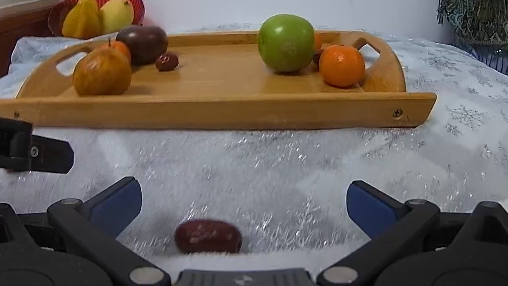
Prompt: Comparing the green apple at <284, 38> with the small red date at <198, 235>, which is smaller in real life?
Response: small red date

Prompt: To land on the small red date at <198, 235>, should the green apple at <284, 38> move up or down on screen?
Response: down

Prompt: Looking at the picture, is the small red date at <198, 235> down or up from the dark purple fruit at <146, 42>? Just say which.
Response: down

Prompt: Find the green apple at <284, 38> in the image. Is the dark purple fruit at <146, 42> to the right or left of it?
Response: left

